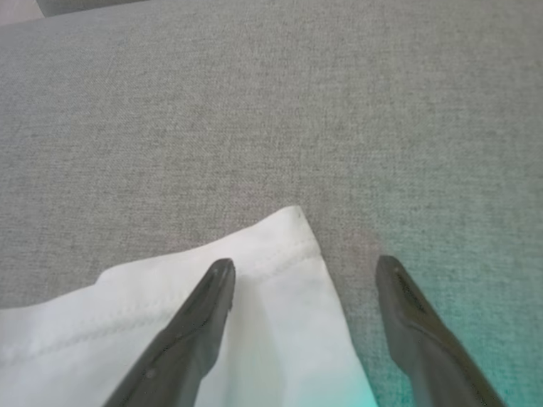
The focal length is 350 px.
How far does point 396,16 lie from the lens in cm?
15.1

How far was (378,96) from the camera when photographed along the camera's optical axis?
13.0 cm

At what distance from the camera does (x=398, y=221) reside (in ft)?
0.35

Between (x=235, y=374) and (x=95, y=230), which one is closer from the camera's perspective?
(x=235, y=374)

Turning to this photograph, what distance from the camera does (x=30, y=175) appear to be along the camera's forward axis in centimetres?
15.1

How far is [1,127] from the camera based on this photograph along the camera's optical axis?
0.563 ft

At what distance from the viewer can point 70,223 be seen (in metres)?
0.14

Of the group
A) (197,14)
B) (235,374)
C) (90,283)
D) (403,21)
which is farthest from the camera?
(197,14)

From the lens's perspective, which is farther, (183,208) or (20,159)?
(20,159)

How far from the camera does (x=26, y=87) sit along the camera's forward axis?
0.18 meters

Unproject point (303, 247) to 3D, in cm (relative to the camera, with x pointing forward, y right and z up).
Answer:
(10.6, 1.0, -1.3)

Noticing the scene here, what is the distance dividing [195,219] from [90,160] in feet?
0.18

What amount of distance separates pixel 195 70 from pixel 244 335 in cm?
11.3

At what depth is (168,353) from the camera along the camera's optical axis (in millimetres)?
71

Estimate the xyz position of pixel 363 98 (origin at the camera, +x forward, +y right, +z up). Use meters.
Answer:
(0.131, 0.034, 0.039)

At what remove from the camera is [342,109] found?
0.13m

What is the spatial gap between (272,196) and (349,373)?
0.06 meters

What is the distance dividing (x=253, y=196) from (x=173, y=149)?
4.0 cm

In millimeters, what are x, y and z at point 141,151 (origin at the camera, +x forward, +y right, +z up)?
(142, -50, 20)

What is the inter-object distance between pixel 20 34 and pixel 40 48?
25 millimetres

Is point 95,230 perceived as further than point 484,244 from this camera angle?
Yes

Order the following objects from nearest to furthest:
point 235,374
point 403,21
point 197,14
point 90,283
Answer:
1. point 235,374
2. point 90,283
3. point 403,21
4. point 197,14

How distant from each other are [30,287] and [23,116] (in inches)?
3.43
